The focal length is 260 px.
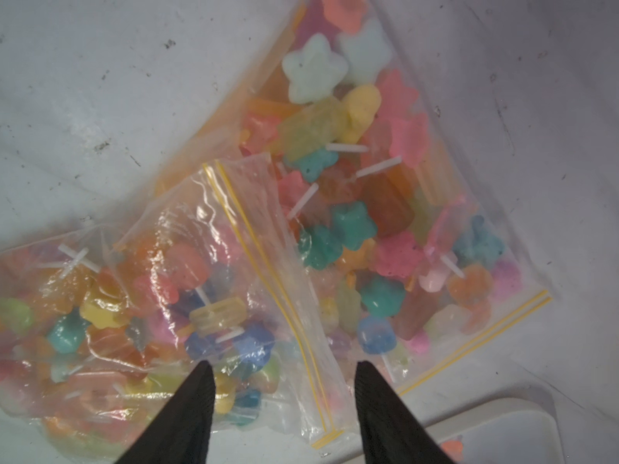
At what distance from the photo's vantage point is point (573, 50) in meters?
0.122

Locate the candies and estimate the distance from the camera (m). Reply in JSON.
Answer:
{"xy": [183, 260], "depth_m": 0.123}

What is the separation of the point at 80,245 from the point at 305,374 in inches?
5.46

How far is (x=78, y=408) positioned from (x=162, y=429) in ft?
0.452

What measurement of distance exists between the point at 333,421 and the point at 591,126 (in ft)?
0.699

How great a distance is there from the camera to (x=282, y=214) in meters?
0.112

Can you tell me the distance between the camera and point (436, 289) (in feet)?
0.459

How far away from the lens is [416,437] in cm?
6.6

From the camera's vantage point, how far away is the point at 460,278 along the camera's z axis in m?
0.142

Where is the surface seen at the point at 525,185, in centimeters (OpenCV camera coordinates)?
(11.1, -2.3, 14.4)

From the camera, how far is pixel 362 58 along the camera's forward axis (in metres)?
0.109

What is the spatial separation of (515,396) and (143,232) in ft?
0.922

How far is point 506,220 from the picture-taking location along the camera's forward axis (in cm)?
15.1

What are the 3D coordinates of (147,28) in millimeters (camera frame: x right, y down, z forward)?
(-64, -75, 96)

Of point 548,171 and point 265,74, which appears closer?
point 265,74

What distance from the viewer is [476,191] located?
0.464ft

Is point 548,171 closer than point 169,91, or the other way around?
point 169,91

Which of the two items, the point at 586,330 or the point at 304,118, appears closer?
the point at 304,118
